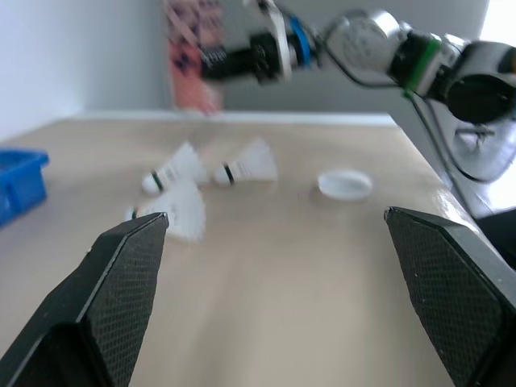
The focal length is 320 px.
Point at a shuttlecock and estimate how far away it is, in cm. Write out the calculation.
Pixel: (185, 165)
Opposite edges: (145, 191), (200, 160)
Size in pixels = sqrt((200 - 145)^2 + (191 - 160)^2) = 63 px
Physical size: about 7.9 cm
Depth = focal length * physical size / size in pixels = 320 * 7.9 / 63 = 40.1 cm
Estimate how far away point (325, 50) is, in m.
0.412
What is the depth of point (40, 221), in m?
0.345
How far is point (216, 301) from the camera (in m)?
0.236
